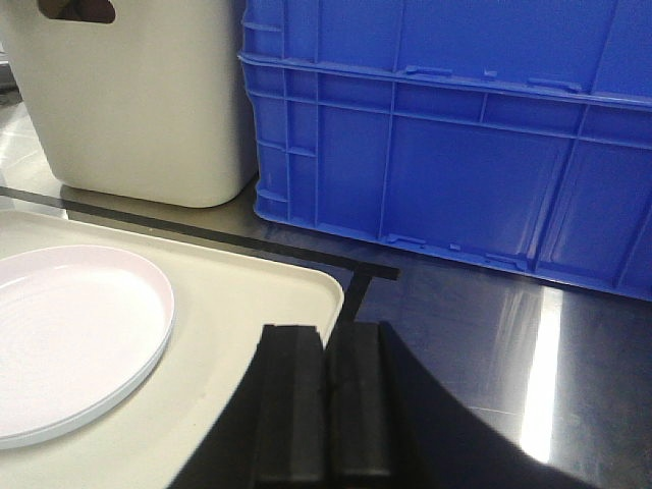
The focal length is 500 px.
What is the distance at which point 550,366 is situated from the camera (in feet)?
1.20

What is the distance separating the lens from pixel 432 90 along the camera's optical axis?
0.39m

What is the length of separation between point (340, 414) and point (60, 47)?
48.1 cm

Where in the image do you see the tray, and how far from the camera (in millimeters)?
(246, 307), 408 millimeters

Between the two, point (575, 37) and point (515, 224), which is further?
point (515, 224)

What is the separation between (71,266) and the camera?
43.4cm

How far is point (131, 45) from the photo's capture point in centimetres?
43.5

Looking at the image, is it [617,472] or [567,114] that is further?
[567,114]

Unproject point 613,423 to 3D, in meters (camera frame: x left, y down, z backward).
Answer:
(-0.187, 0.126, -0.328)

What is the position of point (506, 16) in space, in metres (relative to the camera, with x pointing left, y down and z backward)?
(-0.122, -0.143, -0.341)

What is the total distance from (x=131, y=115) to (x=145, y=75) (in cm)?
4.7

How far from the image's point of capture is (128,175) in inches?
20.75

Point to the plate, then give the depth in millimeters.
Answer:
(71, 337), 375 millimeters

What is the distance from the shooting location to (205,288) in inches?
16.81

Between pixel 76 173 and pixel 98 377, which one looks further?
pixel 76 173

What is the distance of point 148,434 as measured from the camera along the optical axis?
314 mm

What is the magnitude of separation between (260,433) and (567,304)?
0.40 meters

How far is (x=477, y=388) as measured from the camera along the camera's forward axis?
34.8 centimetres

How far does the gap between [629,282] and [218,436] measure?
0.43 m
